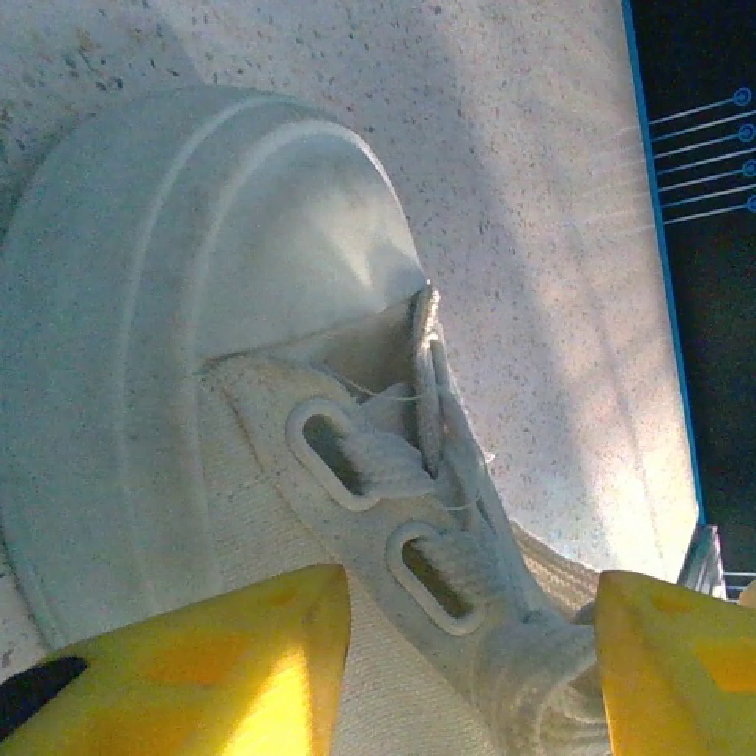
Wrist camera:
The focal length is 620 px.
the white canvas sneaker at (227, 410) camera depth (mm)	103
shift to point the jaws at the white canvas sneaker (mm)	left by 41 / up by 21
